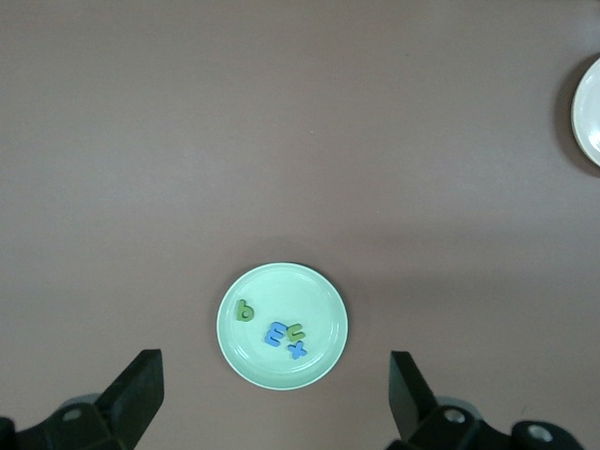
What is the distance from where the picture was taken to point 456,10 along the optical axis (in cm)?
59.1

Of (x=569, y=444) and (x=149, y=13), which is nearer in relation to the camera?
(x=569, y=444)

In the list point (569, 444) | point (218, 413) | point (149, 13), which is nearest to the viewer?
point (569, 444)

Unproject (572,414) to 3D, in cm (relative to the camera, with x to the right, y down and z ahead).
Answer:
(45.2, 31.5, 63.0)

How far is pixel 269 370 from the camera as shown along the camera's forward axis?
2.001 ft

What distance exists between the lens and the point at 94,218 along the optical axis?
0.60 metres

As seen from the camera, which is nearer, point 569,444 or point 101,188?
point 569,444

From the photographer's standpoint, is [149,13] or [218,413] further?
[218,413]

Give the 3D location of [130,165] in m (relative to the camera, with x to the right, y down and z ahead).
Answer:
(-0.262, -0.092, 0.595)

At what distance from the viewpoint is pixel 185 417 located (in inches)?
24.43

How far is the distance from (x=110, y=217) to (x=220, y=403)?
0.35 meters

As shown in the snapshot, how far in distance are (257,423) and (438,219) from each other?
1.446 feet

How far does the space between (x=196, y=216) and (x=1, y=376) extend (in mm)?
408

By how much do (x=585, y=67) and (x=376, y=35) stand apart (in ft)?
1.09

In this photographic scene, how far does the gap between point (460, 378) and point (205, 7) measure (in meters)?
0.71

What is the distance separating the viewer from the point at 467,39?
0.59 m

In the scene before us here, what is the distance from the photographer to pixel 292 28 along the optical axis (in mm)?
587

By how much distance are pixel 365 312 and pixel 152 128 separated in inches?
17.30

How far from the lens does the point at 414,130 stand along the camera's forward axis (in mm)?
600

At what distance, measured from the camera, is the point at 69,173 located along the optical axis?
59.4cm

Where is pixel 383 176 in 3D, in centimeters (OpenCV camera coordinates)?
(13.1, -7.6, 60.3)

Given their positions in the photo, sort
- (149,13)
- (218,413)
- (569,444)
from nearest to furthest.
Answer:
(569,444) → (149,13) → (218,413)

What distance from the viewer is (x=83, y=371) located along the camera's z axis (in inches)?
24.13
